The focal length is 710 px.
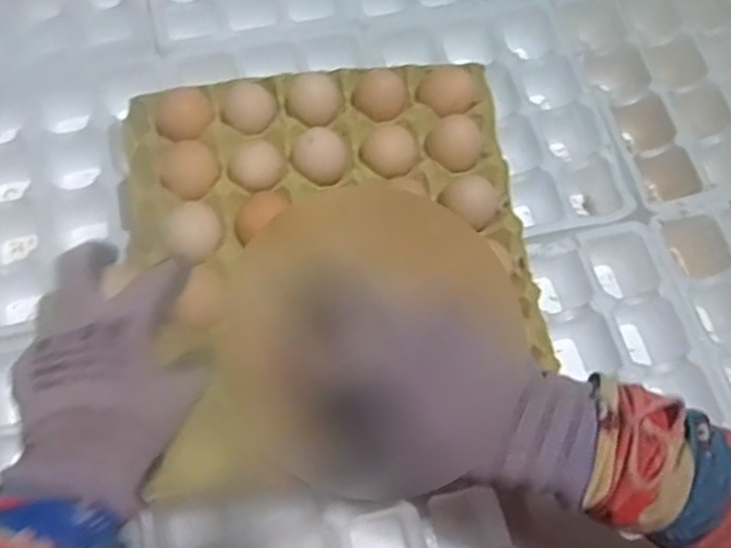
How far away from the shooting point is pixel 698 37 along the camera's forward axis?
27.25 inches

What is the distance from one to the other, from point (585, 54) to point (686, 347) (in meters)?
0.287

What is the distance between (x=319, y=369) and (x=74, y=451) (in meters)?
0.197

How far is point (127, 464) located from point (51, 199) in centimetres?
33.0

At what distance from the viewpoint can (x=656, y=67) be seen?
66.8cm

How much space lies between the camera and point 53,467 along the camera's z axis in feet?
1.045

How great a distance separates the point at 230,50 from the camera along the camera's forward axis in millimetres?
646

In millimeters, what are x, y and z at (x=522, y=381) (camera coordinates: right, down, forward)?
(105, 72, 480)

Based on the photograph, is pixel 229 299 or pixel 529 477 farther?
pixel 229 299

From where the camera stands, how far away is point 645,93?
2.171 feet

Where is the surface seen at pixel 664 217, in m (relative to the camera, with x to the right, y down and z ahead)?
(0.252, -0.048, 0.610)

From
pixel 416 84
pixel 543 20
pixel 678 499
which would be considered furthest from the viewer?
pixel 543 20

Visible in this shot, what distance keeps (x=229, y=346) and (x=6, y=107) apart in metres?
0.331

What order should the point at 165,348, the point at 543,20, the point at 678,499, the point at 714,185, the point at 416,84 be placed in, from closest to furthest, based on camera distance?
the point at 678,499 < the point at 165,348 < the point at 416,84 < the point at 714,185 < the point at 543,20

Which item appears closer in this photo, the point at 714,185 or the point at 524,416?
the point at 524,416

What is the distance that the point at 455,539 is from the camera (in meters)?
0.547

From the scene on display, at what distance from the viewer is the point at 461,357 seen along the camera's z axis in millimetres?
486

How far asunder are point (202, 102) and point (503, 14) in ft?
1.063

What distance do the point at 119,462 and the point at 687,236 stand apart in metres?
0.523

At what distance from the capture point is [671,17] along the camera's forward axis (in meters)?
0.700

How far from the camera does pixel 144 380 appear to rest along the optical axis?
35.4 centimetres

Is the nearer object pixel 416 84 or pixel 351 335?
pixel 351 335

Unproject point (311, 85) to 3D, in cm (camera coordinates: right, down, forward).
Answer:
(-4.1, -14.2, 53.3)
